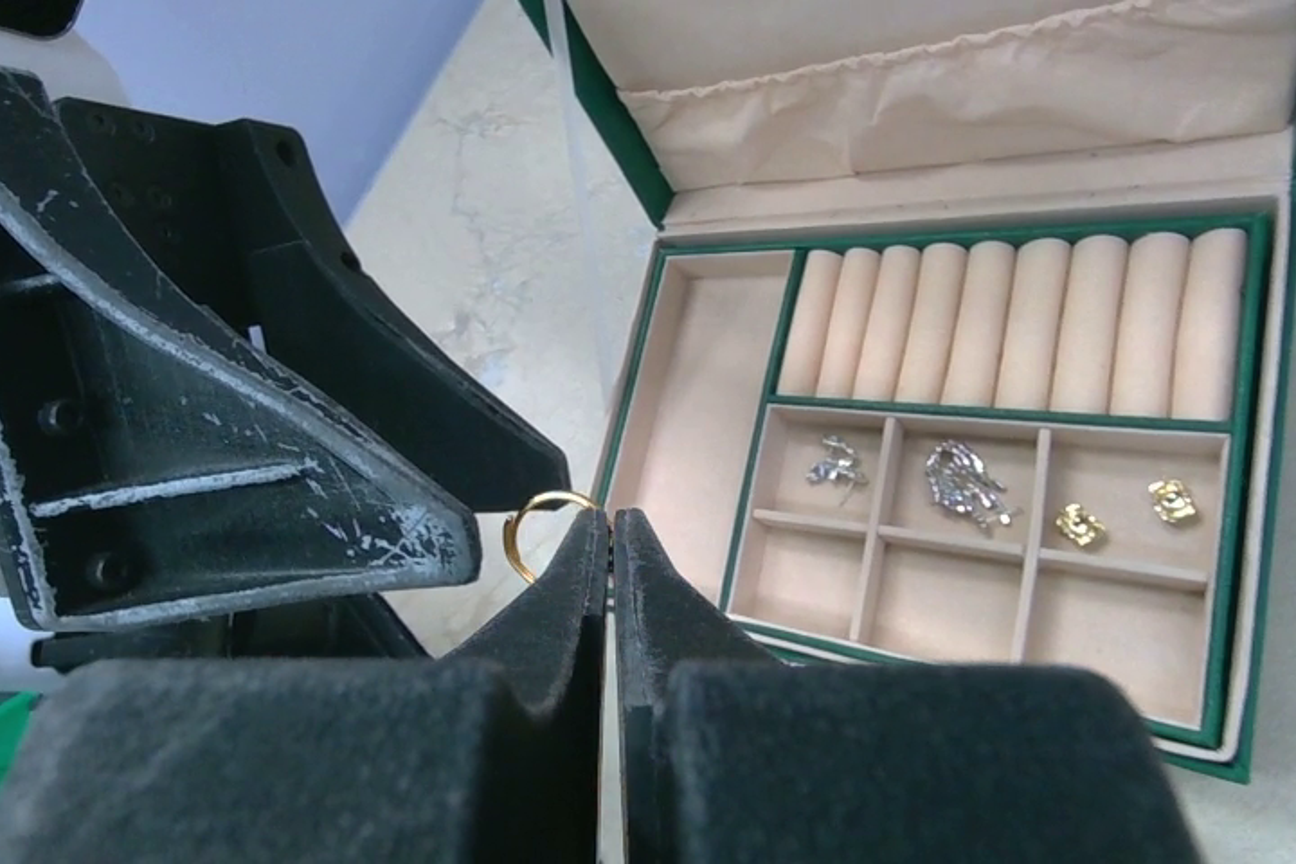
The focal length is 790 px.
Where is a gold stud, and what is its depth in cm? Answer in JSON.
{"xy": [1079, 526], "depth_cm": 24.3}
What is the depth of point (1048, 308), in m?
0.257
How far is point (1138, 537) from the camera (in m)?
0.236
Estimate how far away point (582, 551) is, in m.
0.118
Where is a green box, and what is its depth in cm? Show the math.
Location: (904, 215)
Edges: (620, 390), (1286, 390)
Apparent size = 1286 - 620 = 666 px
Physical size: about 22.3 cm
Depth = focal length * physical size / apparent size = 790 * 22.3 / 666 = 26.5 cm
